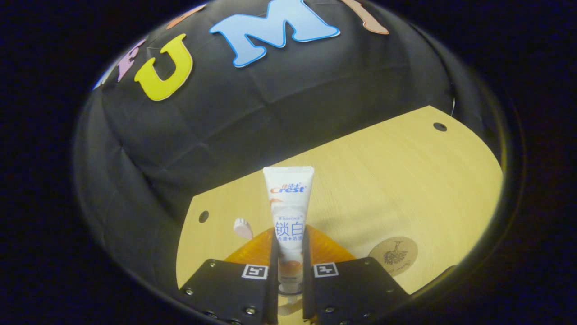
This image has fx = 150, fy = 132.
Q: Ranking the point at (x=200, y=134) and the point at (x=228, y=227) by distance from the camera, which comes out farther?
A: The point at (x=200, y=134) is deeper.
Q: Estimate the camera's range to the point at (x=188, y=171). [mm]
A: Its depth is about 609mm.
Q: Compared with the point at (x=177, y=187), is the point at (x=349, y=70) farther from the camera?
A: Nope
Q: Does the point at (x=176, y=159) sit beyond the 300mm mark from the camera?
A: Yep
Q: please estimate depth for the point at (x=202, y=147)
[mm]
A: About 531mm.
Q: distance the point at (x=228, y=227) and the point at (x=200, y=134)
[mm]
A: About 403mm, straight-line.
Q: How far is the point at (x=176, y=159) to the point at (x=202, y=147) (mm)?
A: 175mm or so.
